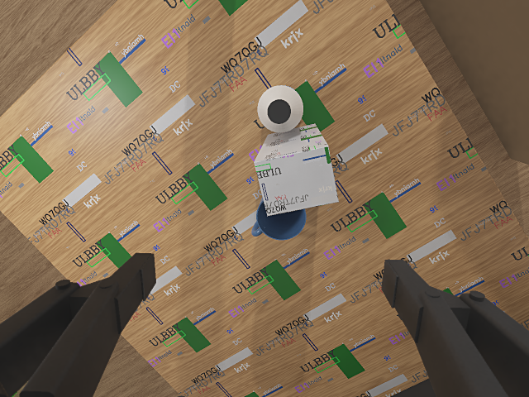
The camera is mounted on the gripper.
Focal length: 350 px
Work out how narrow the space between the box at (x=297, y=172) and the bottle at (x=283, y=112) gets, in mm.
10 mm
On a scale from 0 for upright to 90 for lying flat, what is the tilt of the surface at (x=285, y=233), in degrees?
2°
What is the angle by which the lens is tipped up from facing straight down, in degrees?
18°
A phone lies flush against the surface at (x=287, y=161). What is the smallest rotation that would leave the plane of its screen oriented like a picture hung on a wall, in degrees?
90°
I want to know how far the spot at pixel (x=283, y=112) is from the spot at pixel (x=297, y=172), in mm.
98 mm
